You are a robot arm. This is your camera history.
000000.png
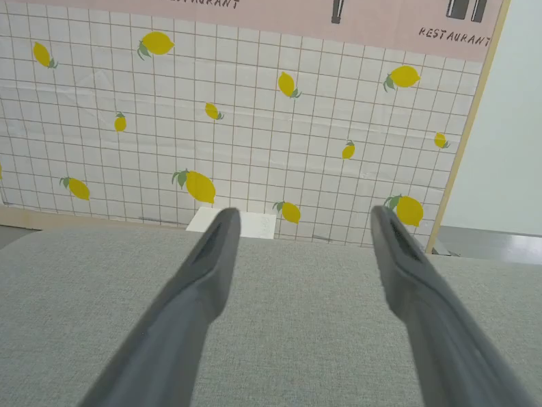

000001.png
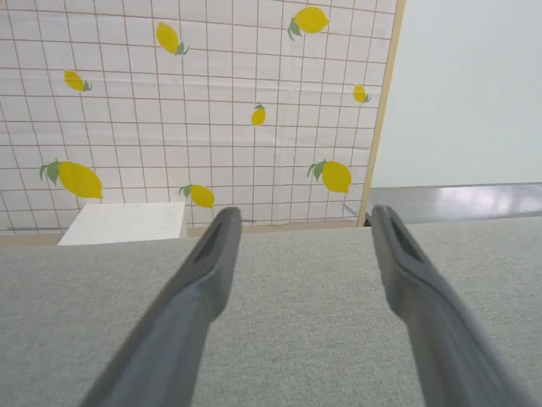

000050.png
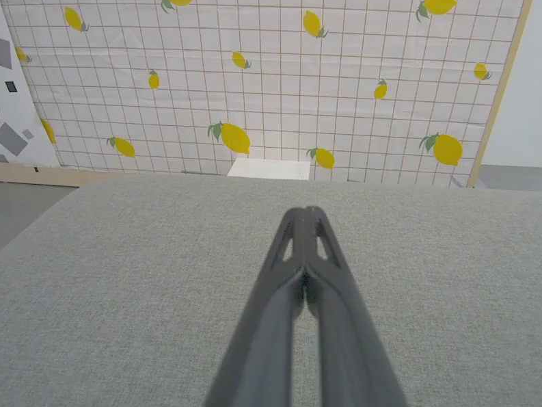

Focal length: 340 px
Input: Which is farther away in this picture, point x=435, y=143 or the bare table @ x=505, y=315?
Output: point x=435, y=143
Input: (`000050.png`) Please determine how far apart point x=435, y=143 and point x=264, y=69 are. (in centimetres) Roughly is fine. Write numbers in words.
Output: forty-nine centimetres
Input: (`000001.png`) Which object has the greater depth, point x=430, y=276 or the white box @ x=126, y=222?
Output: the white box @ x=126, y=222
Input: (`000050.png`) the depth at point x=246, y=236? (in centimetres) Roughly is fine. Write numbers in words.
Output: thirty-five centimetres
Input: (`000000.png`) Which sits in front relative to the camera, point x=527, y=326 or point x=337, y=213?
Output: point x=527, y=326
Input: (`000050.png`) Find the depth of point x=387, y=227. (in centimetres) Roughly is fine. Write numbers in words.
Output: thirty-five centimetres
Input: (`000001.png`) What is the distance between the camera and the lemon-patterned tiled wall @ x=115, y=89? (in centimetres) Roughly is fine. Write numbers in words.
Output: sixty-eight centimetres
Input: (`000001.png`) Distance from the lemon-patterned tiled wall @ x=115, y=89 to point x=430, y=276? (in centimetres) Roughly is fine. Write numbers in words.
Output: seventy-four centimetres
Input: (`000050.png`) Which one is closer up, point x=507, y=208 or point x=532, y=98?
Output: point x=507, y=208
